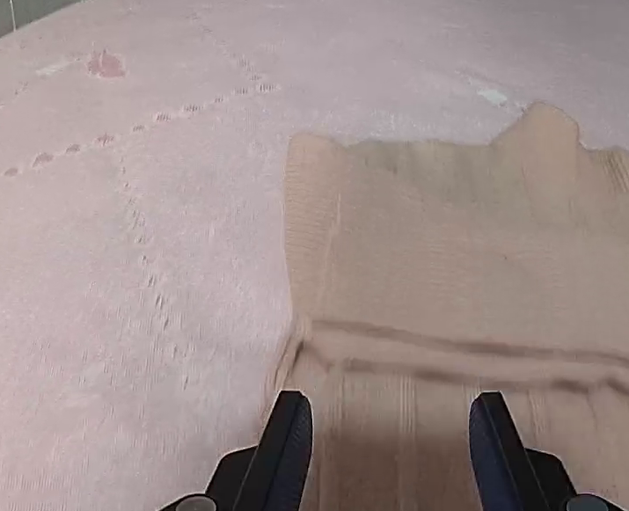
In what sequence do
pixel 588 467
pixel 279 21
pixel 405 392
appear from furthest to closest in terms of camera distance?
1. pixel 279 21
2. pixel 405 392
3. pixel 588 467

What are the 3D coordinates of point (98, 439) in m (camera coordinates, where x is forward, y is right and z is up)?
(0.177, -0.080, -0.065)

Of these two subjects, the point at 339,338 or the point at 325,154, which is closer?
the point at 339,338

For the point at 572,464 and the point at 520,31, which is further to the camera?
the point at 520,31

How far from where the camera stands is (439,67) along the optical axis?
504mm

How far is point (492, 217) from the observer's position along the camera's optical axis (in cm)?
25.8

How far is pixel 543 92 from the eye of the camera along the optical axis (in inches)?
18.49

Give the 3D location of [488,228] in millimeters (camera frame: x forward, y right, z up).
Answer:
(242, 80, 13)

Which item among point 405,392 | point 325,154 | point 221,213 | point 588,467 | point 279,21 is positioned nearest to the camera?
point 588,467

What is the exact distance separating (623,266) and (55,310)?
0.259 m

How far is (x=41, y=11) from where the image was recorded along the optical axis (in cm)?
162.6

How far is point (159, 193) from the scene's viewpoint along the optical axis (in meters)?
0.310

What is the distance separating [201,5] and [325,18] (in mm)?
200

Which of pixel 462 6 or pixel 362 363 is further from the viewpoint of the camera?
pixel 462 6

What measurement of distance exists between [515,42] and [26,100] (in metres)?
0.560

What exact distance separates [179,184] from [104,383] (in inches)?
6.02

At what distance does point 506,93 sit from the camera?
0.462m

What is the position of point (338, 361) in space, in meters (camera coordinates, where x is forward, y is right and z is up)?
(0.194, 0.008, -0.038)

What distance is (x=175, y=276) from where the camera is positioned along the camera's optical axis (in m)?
0.251

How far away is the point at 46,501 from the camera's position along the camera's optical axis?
0.509 feet

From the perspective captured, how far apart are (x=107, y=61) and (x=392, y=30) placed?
0.331 metres

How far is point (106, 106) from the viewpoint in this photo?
1.380 ft

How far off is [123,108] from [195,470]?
333 millimetres
